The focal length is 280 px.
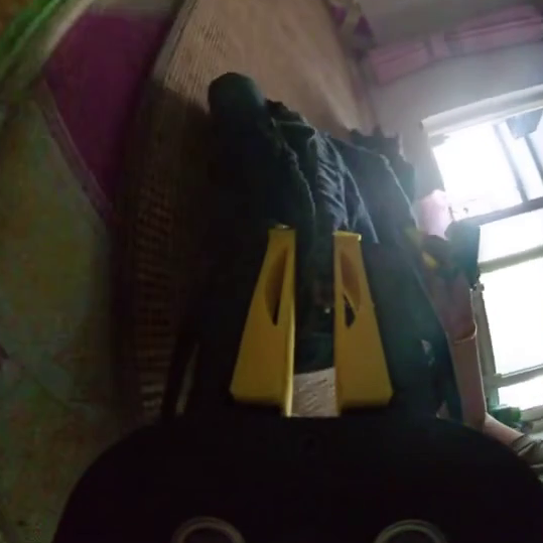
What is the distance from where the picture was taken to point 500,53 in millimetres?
902

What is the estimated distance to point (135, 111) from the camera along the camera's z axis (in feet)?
0.511

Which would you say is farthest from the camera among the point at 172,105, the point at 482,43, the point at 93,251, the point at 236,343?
the point at 482,43

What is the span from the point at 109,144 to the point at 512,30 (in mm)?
1869

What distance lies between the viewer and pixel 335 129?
1.806ft

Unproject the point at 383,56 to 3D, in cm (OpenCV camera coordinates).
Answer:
(57.9, -116.7, 118.9)

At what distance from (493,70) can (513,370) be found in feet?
5.244

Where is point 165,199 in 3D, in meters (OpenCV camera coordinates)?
(-0.066, -0.042, 0.167)

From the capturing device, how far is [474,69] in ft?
3.283

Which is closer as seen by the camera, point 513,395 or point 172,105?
point 172,105

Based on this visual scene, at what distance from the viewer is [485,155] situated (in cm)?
116.4

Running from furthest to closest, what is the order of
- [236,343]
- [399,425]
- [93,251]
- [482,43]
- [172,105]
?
[482,43] > [172,105] > [93,251] > [236,343] > [399,425]

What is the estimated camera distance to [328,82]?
0.603m

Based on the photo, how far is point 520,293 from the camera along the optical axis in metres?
1.046

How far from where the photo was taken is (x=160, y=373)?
0.475ft

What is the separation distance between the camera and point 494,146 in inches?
45.18

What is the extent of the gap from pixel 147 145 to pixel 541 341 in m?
1.674

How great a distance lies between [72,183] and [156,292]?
0.073m

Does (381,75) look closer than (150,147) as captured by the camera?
No

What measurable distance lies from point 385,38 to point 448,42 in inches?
15.87

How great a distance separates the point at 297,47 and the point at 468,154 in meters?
1.295

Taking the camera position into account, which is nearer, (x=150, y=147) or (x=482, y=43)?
(x=150, y=147)

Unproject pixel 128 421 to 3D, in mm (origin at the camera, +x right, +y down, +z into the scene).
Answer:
(-73, 75, 126)
